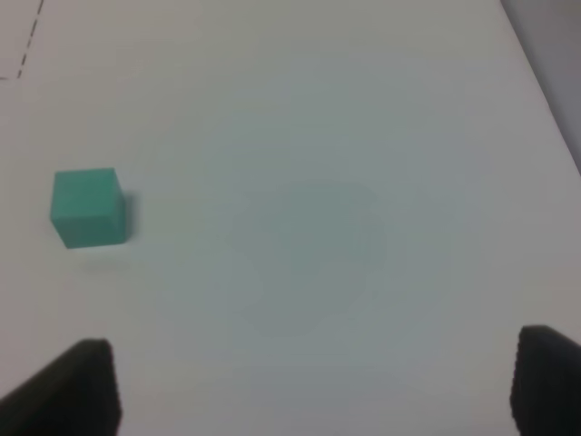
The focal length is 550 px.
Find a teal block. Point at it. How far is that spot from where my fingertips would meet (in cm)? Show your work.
Where the fingertips would meet: at (303, 356), depth ≈ 12.0 cm
Teal block: at (87, 207), depth ≈ 38.3 cm
Ahead = object depth − fingertip depth = 38.3 − 12.0 = 26.3 cm
Right of the fingertips ≈ -14.3 cm
Down from the fingertips ≈ -3.8 cm
Total distance = √(ahead² + right² + down²) = √(26.3² + (-14.3)² + (-3.8)²) = 30.2 cm
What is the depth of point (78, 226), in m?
0.386
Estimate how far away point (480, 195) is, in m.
0.452
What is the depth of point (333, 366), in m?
0.365
